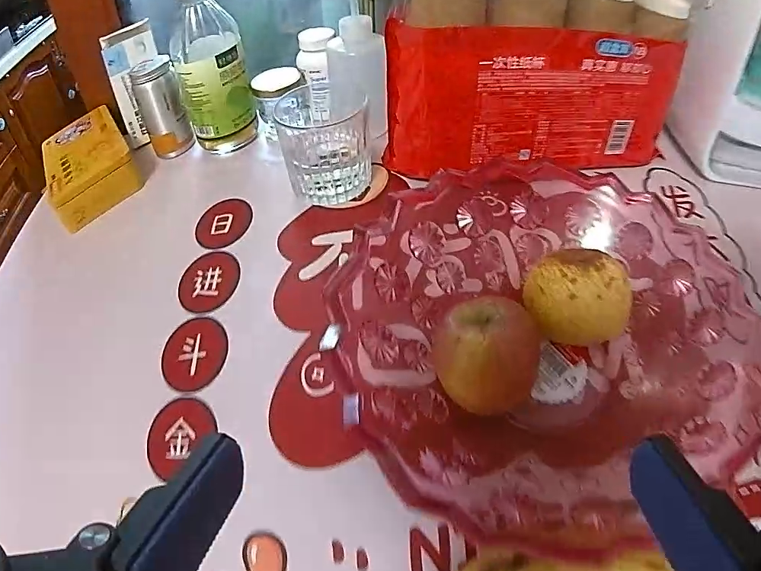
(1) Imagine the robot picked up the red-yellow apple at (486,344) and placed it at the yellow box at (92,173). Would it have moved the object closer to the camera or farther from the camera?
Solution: farther
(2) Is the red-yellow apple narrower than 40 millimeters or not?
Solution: nope
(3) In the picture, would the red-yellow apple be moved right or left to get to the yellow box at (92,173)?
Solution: left
